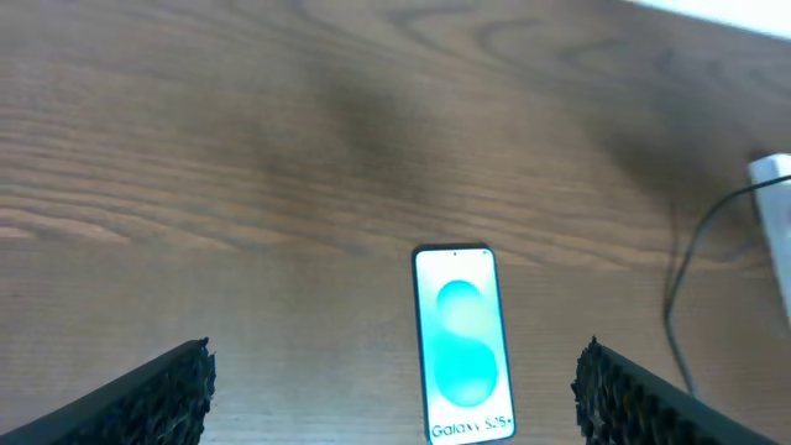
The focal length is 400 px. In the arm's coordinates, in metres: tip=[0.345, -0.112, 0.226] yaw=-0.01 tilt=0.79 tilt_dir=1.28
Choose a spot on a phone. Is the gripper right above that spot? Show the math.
Phone: at (465, 375)
Where the gripper would land: (316, 351)
Offset right in the image ~ 0.120 m
Offset up in the image ~ -0.019 m
Image right, in the arm's axes = (cos(yaw), sin(yaw)) = (cos(-0.01), sin(-0.01)) = (1.000, -0.010)
Image up, in the arm's axes = (-sin(yaw), cos(yaw)) = (0.010, 1.000)
Move = offset right * image right + offset up * image up = 0.120 * (1.000, -0.010) + (-0.019) * (0.010, 1.000) = (0.120, -0.020) m
Target = tip + move = (0.345, -0.112) + (0.120, -0.020) = (0.465, -0.132) m
Distance to move = sqrt(0.120**2 + (-0.020)**2) = 0.122 m
Lined up (within 0.02 m)? 0.122 >= 0.02, so no
